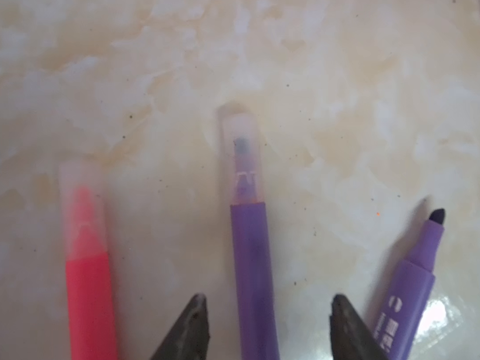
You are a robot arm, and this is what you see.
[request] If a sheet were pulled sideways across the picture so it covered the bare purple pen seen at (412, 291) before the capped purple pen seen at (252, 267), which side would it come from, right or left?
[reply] Right.
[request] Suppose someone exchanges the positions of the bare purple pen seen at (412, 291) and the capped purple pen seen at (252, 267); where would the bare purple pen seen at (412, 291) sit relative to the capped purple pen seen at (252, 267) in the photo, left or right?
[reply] Left.
